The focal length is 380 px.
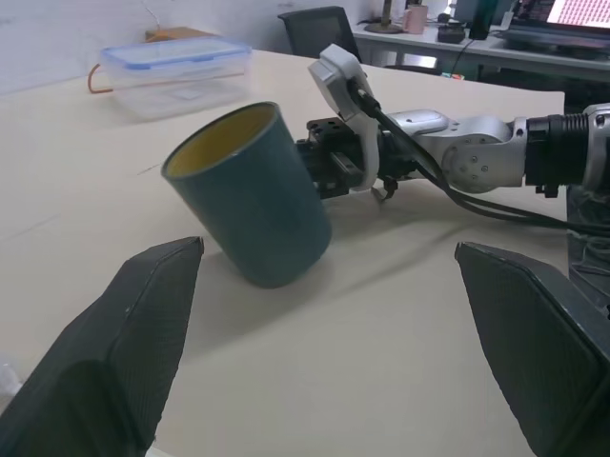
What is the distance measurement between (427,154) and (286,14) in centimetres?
88.7

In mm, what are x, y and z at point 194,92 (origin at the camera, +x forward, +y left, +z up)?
(555, 163, 204)

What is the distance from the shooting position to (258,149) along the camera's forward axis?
0.702 ft

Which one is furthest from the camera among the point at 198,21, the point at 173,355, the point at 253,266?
the point at 198,21

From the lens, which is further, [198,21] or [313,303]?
[198,21]

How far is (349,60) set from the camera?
0.810 ft

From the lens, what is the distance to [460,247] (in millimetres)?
102

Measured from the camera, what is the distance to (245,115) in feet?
0.846

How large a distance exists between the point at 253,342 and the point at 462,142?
8.74 inches

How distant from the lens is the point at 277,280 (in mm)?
261

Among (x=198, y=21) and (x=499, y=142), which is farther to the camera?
(x=198, y=21)

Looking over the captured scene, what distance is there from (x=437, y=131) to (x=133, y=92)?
1.408ft

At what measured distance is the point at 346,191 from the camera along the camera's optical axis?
0.309m

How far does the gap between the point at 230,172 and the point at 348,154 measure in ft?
0.386

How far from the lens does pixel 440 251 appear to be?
12.00 inches

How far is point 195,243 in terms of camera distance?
9.6cm

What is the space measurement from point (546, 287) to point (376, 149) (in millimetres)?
236

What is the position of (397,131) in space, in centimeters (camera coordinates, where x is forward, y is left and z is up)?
(27.8, -6.9, 7.3)

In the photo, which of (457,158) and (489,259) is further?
(457,158)

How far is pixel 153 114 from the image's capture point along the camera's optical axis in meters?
0.558

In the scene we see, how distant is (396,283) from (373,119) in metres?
0.121

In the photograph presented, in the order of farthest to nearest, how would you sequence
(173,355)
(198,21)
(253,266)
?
(198,21)
(253,266)
(173,355)

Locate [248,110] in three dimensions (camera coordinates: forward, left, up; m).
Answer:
(0.256, 0.039, 0.082)
